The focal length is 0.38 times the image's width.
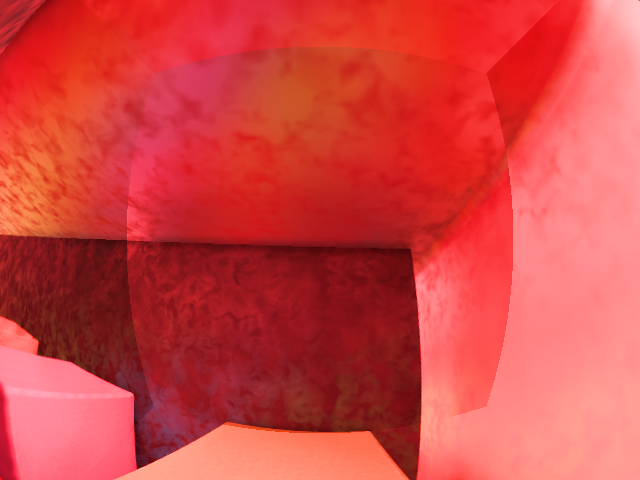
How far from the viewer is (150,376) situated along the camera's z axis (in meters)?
0.322

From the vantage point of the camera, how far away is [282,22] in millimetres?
125

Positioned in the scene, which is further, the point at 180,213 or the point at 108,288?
the point at 108,288

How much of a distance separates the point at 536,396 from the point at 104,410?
554mm

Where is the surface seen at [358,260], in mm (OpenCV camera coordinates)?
(68, 36, 433)

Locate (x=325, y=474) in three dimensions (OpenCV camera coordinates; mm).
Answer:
(5, 208, 148)

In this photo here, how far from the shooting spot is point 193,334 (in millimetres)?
366

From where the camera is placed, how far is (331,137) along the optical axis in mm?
227

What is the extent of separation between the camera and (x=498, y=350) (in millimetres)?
226

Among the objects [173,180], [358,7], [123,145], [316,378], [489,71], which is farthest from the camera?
[316,378]

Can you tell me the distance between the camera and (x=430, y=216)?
34.4 centimetres

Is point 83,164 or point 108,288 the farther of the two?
point 108,288

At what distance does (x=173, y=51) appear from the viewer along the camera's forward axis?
133 mm

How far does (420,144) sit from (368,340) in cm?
29.8

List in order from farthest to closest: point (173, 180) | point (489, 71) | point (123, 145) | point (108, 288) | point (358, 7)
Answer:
point (108, 288)
point (173, 180)
point (123, 145)
point (489, 71)
point (358, 7)

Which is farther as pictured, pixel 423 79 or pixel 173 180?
pixel 173 180

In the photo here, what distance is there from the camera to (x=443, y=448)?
0.279m

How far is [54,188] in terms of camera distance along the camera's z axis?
26.1 centimetres

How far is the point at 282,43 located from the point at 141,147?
20.3cm

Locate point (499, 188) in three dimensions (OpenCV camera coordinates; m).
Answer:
(0.224, -0.064, 0.246)

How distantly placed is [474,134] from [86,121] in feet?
1.421

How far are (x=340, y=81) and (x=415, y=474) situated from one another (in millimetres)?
542
